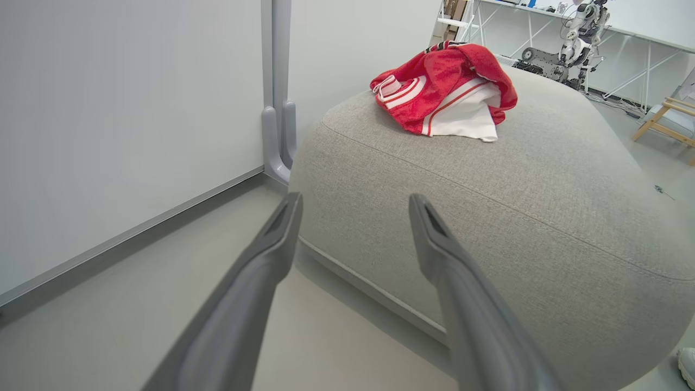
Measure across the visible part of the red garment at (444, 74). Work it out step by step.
Actual size: about 12.2 cm
Edge pixels: (441, 134), (446, 41)
Size in pixels = sqrt((446 - 441)^2 + (134 - 41)^2) = 93 px
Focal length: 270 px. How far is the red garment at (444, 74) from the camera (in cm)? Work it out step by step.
Distance from the camera = focal length * actual size / size in pixels = 270 * 12.2 / 93 = 35.4 cm
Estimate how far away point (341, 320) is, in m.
0.490
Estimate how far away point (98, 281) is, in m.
0.468
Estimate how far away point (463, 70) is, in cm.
34.8
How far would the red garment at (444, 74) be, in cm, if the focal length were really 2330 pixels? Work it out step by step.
Distance from the camera = focal length * actual size / size in pixels = 2330 * 12.2 / 93 = 305.7 cm
